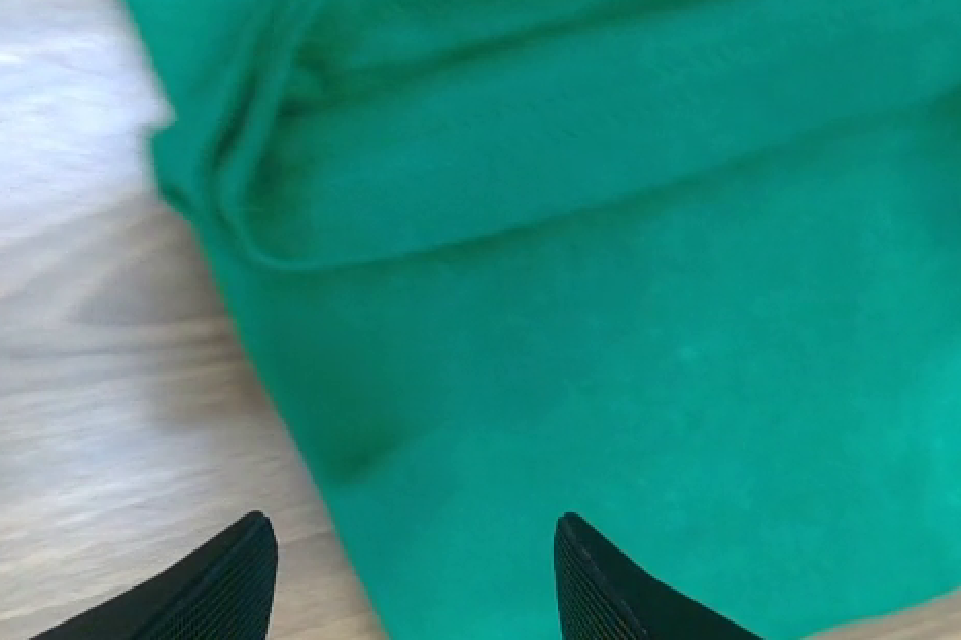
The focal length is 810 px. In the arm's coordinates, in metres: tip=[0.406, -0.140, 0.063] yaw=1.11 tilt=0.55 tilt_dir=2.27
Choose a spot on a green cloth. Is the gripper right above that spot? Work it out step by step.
Green cloth: at (618, 223)
Where the gripper would land: (380, 458)
Gap right in the picture ≈ 0.052 m
Gap up in the picture ≈ 0.050 m
Picture right, in the arm's axes = (cos(yaw), sin(yaw)) = (cos(1.11), sin(1.11)) = (0.445, 0.896)
Picture up, in the arm's axes = (-sin(yaw), cos(yaw)) = (-0.896, 0.445)
Move = gap right × picture right + gap up × picture up = 0.052 × (0.445, 0.896) + 0.050 × (-0.896, 0.445) = (-0.022, 0.069) m
Goal = tip + move = (0.406, -0.140) + (-0.022, 0.069) = (0.384, -0.071) m
Distance to move = √((-0.022)² + 0.069²) = 0.072 m
Lined up (within 0.02 m)? 0.072 ≥ 0.02, so no
